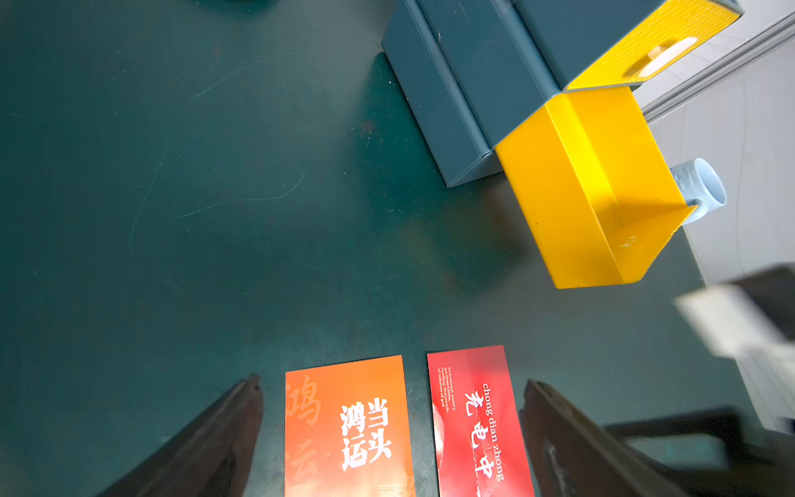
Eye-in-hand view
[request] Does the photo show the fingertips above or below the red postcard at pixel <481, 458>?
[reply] Above
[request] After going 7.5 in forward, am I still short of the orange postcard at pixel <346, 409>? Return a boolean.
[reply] False
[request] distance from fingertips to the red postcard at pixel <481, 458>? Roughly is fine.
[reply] Approx. 9 in
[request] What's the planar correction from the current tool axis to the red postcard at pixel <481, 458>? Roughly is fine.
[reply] Right: 3 in, down: 7 in
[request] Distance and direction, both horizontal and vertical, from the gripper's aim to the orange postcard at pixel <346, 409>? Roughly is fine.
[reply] Left: 1 in, down: 5 in
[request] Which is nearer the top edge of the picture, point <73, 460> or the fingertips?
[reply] The fingertips
